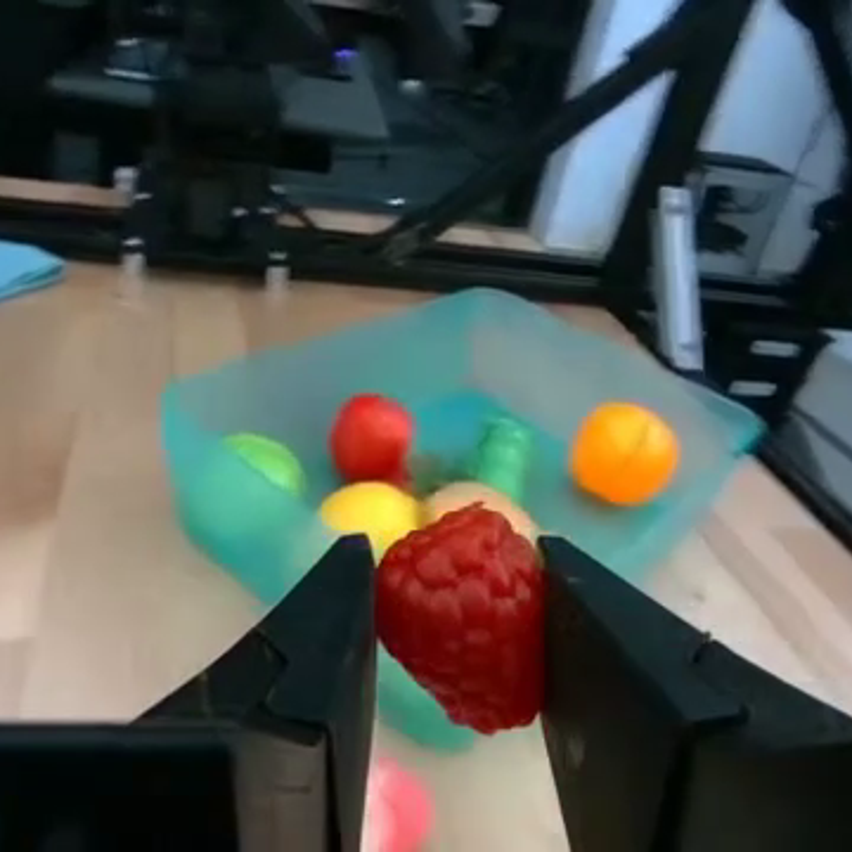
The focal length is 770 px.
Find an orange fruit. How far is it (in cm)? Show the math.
Position in the image: (625, 448)
Edges: (577, 430), (671, 477)
Apparent size = √((671 - 577)² + (477 - 430)²) = 105 px
Real size ≈ 5.3 cm
Distance from the camera = focal length × real size / apparent size = 770 × 5.3 / 105 = 38.9 cm
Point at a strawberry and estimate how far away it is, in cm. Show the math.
Position in the image: (457, 576)
Edges: (460, 510), (460, 723)
Apparent size = 723 - 510 = 213 px
Real size ≈ 2.7 cm
Distance from the camera = focal length × real size / apparent size = 770 × 2.7 / 213 = 9.8 cm
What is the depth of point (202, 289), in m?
0.566
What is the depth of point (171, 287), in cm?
56.0
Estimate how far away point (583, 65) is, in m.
3.223
